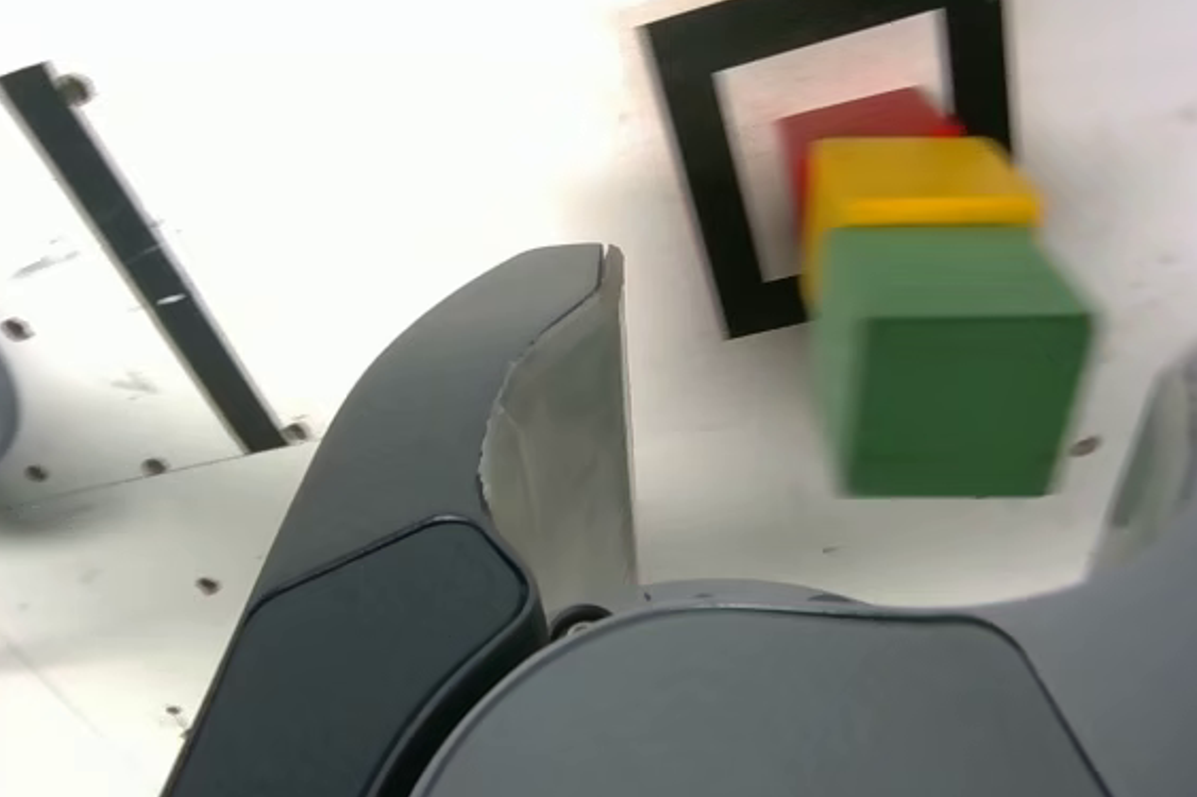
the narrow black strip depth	10.9 inches
